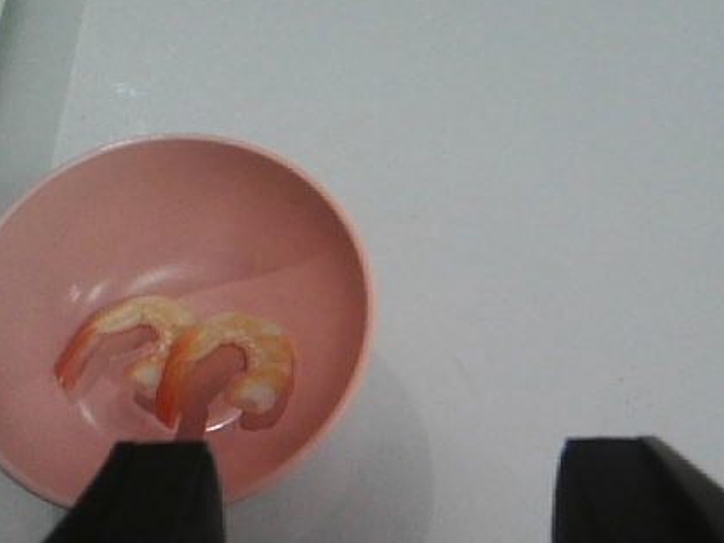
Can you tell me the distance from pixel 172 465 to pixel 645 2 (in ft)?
1.269

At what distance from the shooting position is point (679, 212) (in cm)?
36.8

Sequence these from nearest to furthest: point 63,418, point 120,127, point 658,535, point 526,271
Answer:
1. point 658,535
2. point 63,418
3. point 526,271
4. point 120,127

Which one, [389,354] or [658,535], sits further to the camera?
[389,354]

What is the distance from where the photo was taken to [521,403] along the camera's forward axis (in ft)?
1.083

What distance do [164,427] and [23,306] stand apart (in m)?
0.064

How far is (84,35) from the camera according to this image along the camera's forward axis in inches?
15.80

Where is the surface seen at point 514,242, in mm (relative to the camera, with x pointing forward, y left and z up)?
(360, -64, 12)

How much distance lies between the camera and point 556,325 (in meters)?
0.344

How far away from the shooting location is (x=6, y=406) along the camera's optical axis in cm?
27.6

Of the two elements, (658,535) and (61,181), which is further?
(61,181)

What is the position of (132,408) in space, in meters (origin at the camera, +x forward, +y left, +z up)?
(0.305, 0.081, -0.049)

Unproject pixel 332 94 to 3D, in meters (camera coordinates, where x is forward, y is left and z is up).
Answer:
(0.391, 0.013, 0.081)

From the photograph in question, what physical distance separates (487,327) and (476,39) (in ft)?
0.483

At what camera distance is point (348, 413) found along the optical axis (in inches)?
12.86

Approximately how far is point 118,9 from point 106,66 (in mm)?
34

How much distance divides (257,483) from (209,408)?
56 millimetres

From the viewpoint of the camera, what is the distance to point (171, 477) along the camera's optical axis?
0.100 m

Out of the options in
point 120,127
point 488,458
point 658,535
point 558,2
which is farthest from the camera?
point 558,2

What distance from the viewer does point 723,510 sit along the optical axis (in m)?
0.089

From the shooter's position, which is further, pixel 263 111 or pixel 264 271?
pixel 263 111

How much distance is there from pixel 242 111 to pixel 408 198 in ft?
0.283

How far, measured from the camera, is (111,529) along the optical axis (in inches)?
3.58
